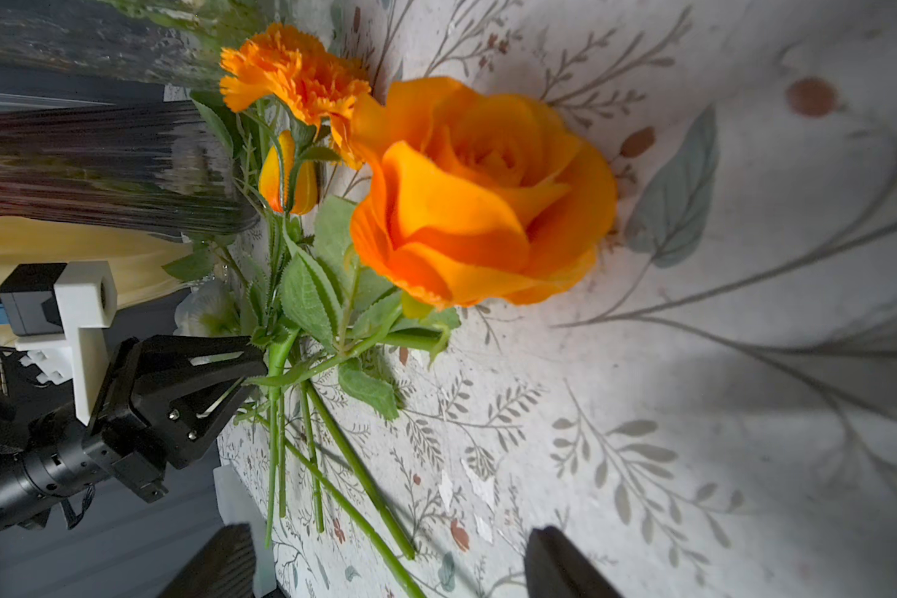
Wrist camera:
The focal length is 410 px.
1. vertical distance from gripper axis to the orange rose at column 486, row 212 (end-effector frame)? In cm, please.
up 6.5cm
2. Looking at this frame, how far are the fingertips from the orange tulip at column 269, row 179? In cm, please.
20.6cm
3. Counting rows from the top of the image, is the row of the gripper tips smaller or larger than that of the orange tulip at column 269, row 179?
larger
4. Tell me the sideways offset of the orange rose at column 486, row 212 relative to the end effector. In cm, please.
right 1.9cm
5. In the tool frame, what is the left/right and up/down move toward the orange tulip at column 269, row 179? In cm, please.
left 7.5cm / up 4.4cm
